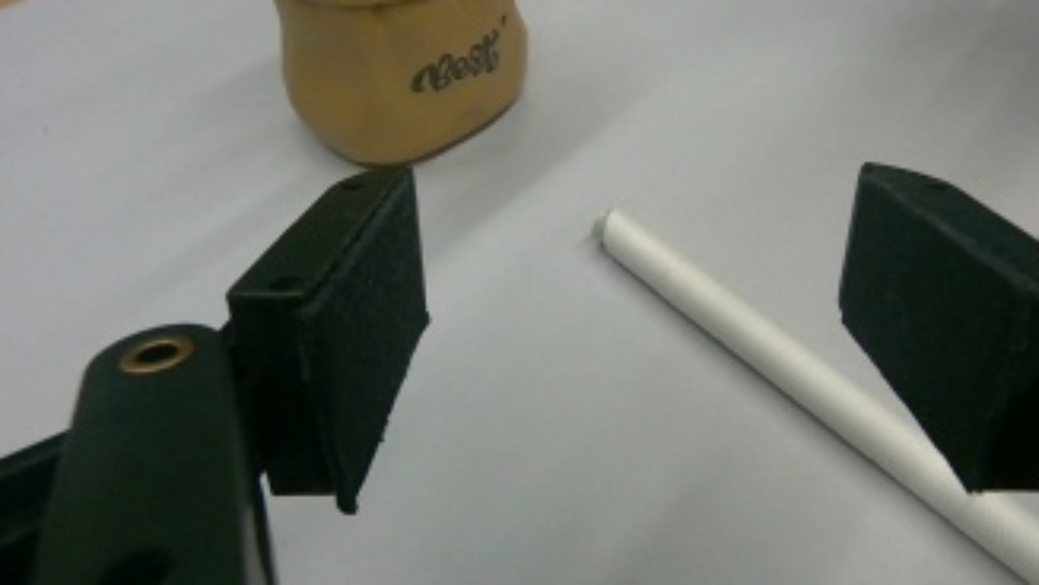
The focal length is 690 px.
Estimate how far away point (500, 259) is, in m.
0.212
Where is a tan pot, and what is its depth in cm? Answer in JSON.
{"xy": [401, 30], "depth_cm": 20.2}
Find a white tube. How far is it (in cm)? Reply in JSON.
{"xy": [1002, 526], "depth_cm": 15.1}
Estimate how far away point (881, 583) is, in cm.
15.1
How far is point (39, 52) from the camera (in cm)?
28.6
